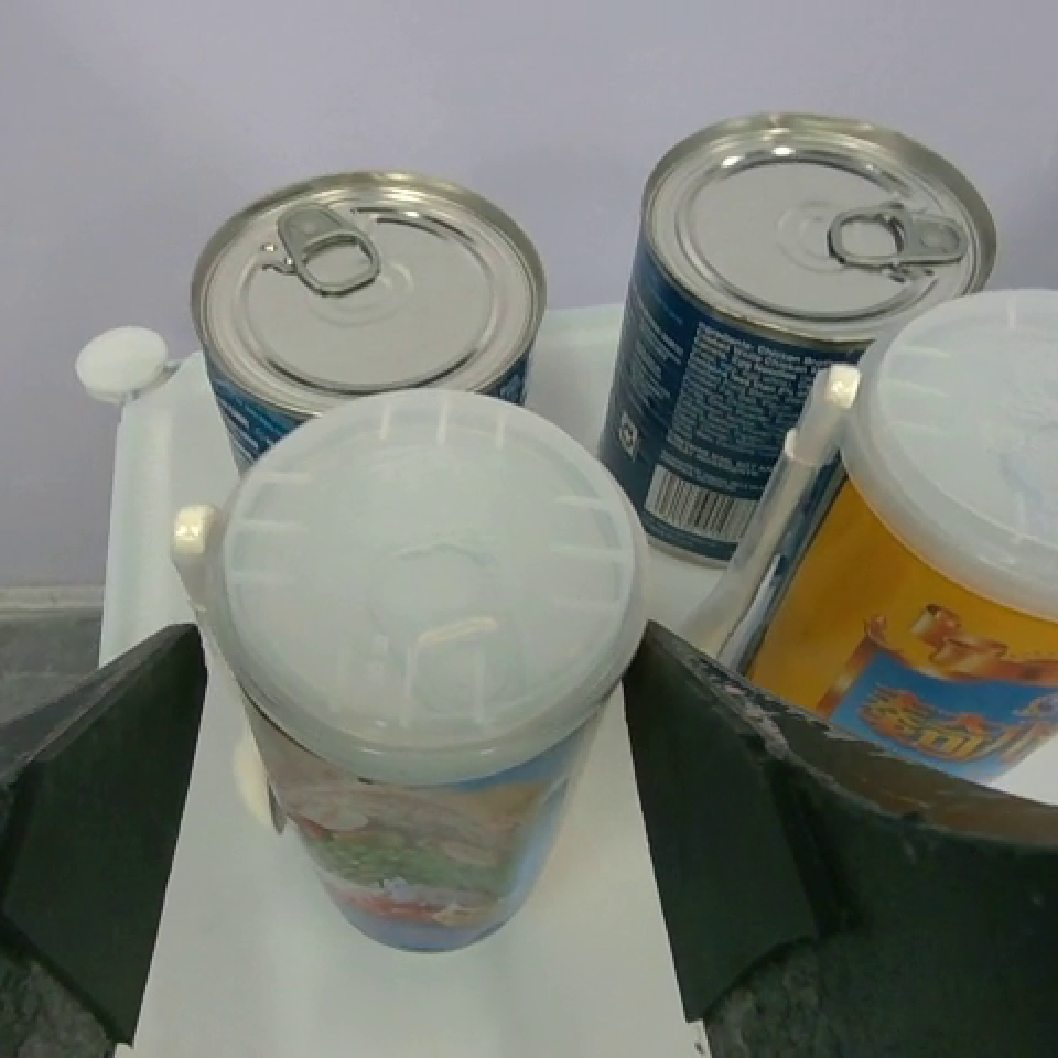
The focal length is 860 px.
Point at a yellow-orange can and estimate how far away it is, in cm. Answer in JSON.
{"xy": [942, 618], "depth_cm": 14.2}
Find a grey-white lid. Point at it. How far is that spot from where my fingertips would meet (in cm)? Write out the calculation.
Where the fingertips would meet: at (409, 638), depth ≈ 14.9 cm
Grey-white lid: at (823, 230), depth ≈ 22.1 cm
Forward = object depth − fingertip depth = 22.1 − 14.9 = 7.2 cm
Right of the fingertips ≈ 10.6 cm
Down from the fingertips ≈ -9.6 cm
Total distance = √(forward² + right² + down²) = √(7.2² + 10.6² + (-9.6)²) = 16.0 cm
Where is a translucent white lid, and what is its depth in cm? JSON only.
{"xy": [979, 430], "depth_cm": 13.6}
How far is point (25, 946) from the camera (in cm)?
8.5
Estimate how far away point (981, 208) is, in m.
0.216
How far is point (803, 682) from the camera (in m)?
0.187
